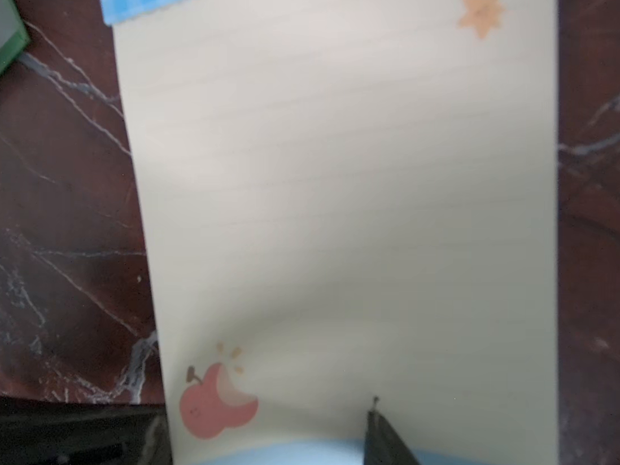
If the arm reached for the image centre instead of the apple at 206,417, which way would it need to shift to reach the apple at 206,417, left or right? Answer: left
If a laser dot intended for the apple at 206,417 fell on the page at 338,95, would the dot be off to the right or left of where it should be? Answer: right
